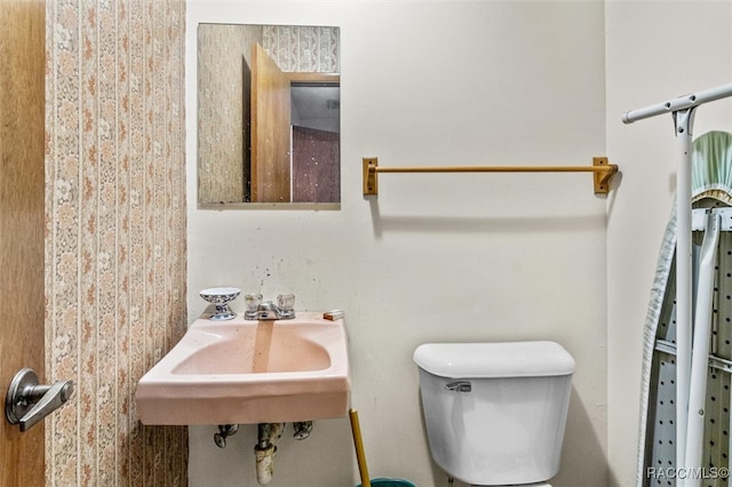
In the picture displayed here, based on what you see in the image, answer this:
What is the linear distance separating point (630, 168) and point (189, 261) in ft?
4.56

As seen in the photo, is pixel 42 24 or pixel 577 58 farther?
pixel 577 58

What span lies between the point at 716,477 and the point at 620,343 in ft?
1.46

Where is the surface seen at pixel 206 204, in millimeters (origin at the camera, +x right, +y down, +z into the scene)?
(-504, -125, 1277)

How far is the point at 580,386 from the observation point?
4.42 ft

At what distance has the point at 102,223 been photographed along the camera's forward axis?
0.79 metres

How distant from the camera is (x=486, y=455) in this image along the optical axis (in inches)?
44.2

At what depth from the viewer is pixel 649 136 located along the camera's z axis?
1.15 m

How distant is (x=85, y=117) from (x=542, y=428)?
4.29 feet

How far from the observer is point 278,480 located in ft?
4.25

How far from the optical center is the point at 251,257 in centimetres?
128

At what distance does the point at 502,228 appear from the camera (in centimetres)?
133

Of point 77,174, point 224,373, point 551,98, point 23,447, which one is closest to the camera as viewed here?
point 23,447

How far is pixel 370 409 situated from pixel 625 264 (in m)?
0.92

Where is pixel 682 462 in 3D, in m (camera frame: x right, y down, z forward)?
(0.62, 0.43, 0.79)

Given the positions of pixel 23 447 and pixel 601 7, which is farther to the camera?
pixel 601 7

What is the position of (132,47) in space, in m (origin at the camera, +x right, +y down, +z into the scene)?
(-0.53, -0.44, 0.91)

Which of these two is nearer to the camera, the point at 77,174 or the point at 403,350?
the point at 77,174

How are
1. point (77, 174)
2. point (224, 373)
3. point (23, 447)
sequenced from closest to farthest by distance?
point (23, 447) → point (77, 174) → point (224, 373)

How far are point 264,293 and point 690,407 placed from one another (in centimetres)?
108

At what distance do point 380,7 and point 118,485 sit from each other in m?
1.46

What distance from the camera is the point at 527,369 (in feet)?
3.67

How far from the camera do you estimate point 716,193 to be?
0.89 meters
